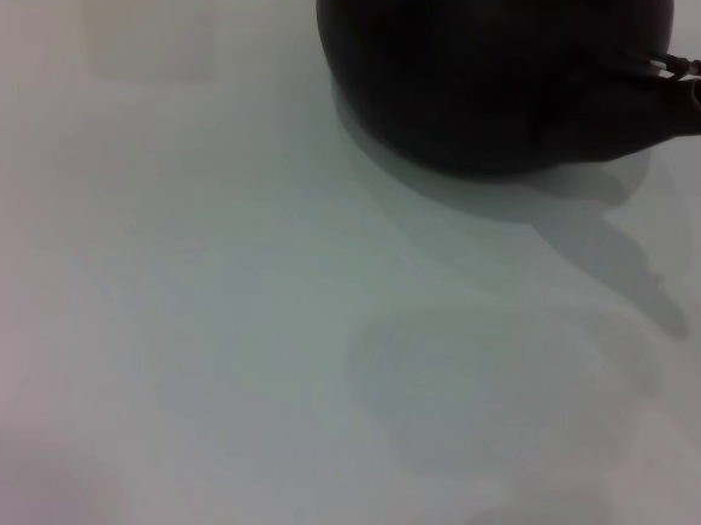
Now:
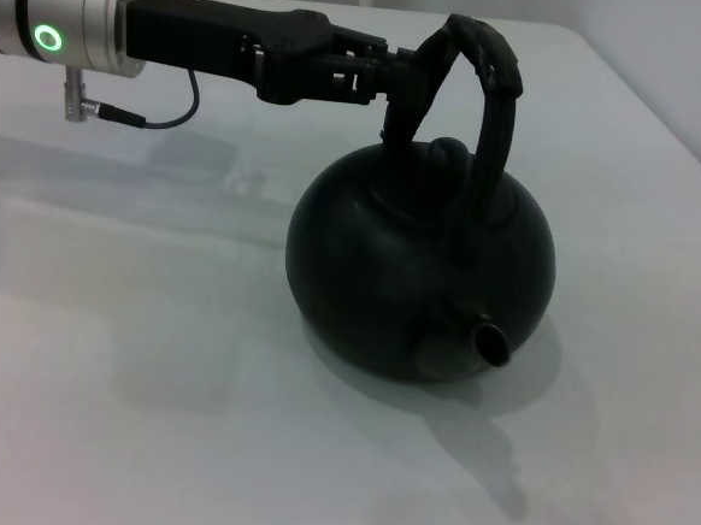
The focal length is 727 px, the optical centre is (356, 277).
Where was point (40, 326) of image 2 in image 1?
[4, 69]
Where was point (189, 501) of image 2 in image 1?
[188, 285]
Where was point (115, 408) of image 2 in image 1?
[97, 172]
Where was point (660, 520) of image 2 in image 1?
out of view
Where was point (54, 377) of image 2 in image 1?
[22, 129]
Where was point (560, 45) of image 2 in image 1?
out of view
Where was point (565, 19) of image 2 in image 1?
out of view
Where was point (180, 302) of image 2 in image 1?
[178, 55]
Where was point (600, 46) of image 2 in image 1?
out of view
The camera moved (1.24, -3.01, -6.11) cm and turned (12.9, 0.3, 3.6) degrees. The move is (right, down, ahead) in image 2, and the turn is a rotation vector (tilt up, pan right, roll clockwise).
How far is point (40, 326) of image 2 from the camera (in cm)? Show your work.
Same point in image 1: (4, 69)
Lens distortion: small
Corrected for the turn = (4, 69) rotated by (-12.9, -0.3, -3.6) degrees = (4, 259)
Disparity in y = 259 − 326 = -67 px
Pixels from centre = 259 − 277 = -18 px
Depth = (focal length × move down − pixels from centre × move ahead) ÷ disparity = (727 × (-3.01) − (-18) × (-6.11)) ÷ (-67) = (-2188.27 − 109.98) ÷ (-67) = -2298.25 ÷ (-67) = 34.3 cm
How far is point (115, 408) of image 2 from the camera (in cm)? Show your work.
Same point in image 1: (97, 172)
Lens distortion: small
Corrected for the turn = (97, 172) rotated by (-12.9, -0.3, -3.6) degrees = (93, 353)
Disparity in y = 353 − 408 = -55 px
Pixels from centre = 353 − 277 = 76 px
Depth = (focal length × move down − pixels from centre × move ahead) ÷ disparity = (727 × (-3.01) − 76 × (-6.11)) ÷ (-55) = (-2188.27 − (-464.36)) ÷ (-55) = -1723.91 ÷ (-55) = 31.3 cm
